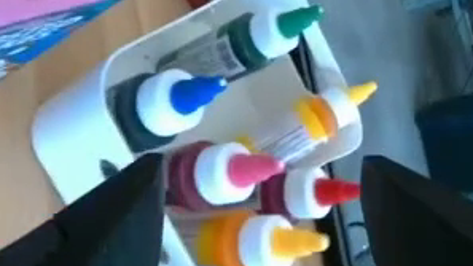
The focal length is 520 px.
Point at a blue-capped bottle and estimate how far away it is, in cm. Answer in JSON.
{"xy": [161, 101], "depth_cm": 21.8}
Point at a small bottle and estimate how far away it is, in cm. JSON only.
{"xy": [234, 51], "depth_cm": 30.2}
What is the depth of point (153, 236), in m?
0.091
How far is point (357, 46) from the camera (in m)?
2.435
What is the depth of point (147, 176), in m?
0.092
